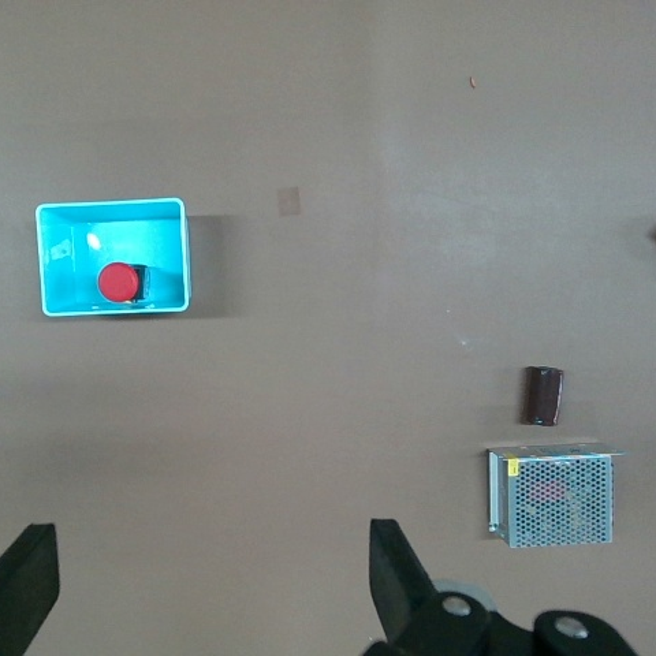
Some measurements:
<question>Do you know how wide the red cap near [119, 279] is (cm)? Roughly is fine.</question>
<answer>4 centimeters</answer>
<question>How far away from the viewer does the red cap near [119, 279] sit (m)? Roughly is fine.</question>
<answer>0.51 meters</answer>
